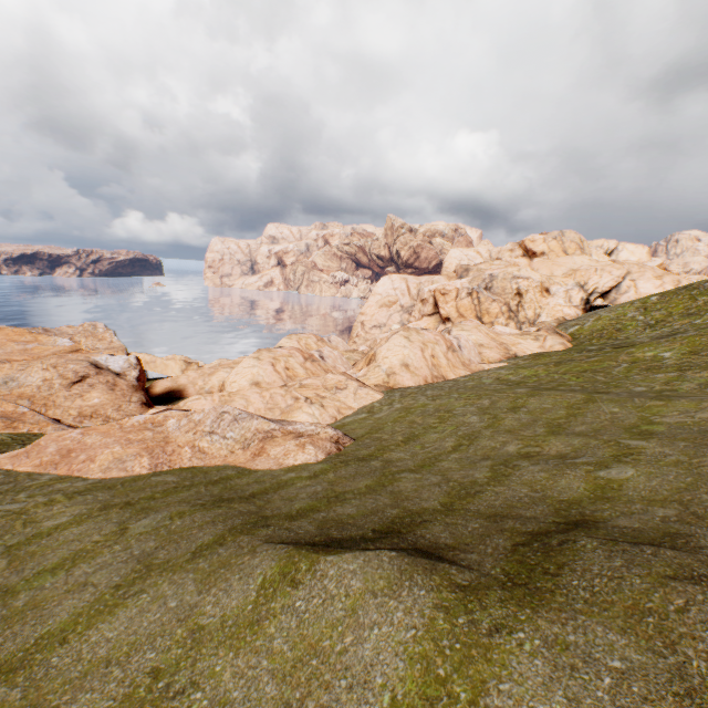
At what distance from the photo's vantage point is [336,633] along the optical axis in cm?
512

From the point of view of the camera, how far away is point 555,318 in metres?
70.2

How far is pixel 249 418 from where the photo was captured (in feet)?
65.8

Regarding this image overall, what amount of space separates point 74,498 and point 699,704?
18.2 metres

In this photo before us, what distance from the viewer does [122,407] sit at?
31.5 metres

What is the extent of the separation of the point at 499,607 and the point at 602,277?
3205 inches

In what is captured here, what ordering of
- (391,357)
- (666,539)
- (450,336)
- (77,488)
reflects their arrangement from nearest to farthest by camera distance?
1. (666,539)
2. (77,488)
3. (391,357)
4. (450,336)

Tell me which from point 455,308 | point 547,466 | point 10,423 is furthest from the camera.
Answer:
point 455,308

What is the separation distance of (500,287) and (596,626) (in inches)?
2951

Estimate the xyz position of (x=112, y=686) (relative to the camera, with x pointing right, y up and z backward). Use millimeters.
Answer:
(-3750, -5158, -5492)

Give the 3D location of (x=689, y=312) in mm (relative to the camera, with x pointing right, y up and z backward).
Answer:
(46829, 5786, -49375)

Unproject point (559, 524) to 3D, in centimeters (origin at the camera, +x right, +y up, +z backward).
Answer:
(458, -381, -789)

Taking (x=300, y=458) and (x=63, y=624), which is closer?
(x=63, y=624)

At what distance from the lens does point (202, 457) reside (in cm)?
1825

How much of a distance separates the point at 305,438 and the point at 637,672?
52.2ft

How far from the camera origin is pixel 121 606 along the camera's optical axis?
7.18m

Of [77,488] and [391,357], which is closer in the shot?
[77,488]

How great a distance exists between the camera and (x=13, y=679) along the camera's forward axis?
6016mm

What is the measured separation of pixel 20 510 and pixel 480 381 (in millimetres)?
32316

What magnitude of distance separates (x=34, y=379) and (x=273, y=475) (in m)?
30.2

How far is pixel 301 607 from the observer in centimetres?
566

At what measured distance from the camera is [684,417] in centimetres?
1606

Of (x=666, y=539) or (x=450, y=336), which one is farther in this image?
(x=450, y=336)
